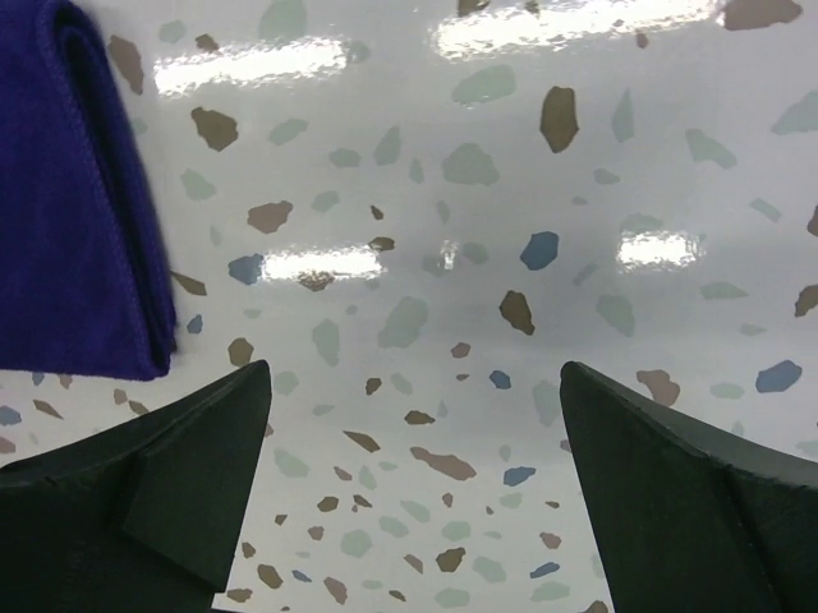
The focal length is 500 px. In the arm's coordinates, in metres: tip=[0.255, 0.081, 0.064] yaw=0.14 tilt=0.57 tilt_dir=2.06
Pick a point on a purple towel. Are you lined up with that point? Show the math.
Purple towel: at (86, 303)
Where the gripper would land: (447, 311)
Offset right in the picture ≈ -0.158 m
Offset up in the picture ≈ -0.002 m
Picture right, in the arm's axes = (cos(yaw), sin(yaw)) = (cos(0.14), sin(0.14)) = (0.990, 0.140)
Picture up, in the arm's axes = (-sin(yaw), cos(yaw)) = (-0.140, 0.990)
Move = offset right × picture right + offset up × picture up = -0.158 × (0.990, 0.140) + (-0.002) × (-0.140, 0.990) = (-0.156, -0.024) m
Target = tip + move = (0.255, 0.081) + (-0.156, -0.024) = (0.099, 0.057) m
Distance to move = √((-0.156)² + (-0.024)²) = 0.158 m
Lined up (within 0.02 m)? 0.158 ≥ 0.02, so no
